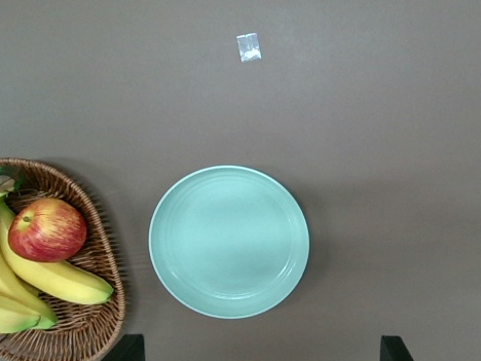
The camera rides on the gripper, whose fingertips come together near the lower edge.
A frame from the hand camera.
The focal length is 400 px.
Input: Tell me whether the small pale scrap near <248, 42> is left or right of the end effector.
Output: left
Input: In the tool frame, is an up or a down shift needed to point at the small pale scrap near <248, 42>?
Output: up
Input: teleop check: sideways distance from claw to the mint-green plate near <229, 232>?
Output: left by 6.6 cm
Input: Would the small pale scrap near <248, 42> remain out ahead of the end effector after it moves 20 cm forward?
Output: yep
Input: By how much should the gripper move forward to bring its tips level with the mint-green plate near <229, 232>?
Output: around 34.7 cm
